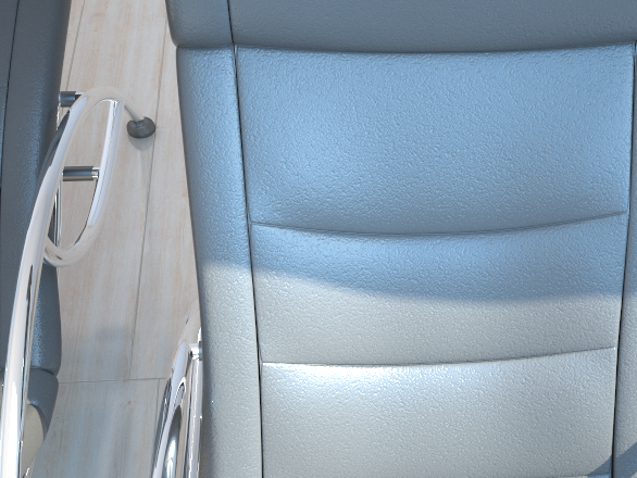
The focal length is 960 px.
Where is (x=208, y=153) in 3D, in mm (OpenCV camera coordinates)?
(-147, -114, 1301)

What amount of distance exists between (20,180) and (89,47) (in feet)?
3.86

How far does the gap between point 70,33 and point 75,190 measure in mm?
633

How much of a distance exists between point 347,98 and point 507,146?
0.77 feet

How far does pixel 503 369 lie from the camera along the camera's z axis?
1.42 metres

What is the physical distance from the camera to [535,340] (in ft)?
4.59

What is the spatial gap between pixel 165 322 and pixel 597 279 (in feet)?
3.71

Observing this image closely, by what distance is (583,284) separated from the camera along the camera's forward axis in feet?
4.45

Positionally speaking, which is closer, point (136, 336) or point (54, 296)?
point (54, 296)

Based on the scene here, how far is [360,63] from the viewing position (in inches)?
52.1

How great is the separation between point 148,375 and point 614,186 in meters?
1.16

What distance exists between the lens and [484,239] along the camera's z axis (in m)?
1.38

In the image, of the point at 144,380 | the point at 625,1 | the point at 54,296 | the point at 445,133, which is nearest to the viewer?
the point at 625,1

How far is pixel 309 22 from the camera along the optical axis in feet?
4.12

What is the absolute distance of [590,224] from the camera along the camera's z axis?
135cm

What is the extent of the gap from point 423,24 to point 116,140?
1.05 meters

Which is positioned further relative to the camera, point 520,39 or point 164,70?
point 164,70

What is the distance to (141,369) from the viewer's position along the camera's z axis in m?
2.12

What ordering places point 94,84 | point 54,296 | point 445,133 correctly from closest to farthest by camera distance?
point 445,133
point 54,296
point 94,84

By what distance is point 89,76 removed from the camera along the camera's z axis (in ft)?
8.95

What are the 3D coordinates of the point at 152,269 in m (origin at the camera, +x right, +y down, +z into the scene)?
(-0.39, 0.07, 2.29)

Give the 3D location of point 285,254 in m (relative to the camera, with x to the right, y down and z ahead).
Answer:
(-0.04, 0.02, 1.34)

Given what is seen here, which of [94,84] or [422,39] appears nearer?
[422,39]
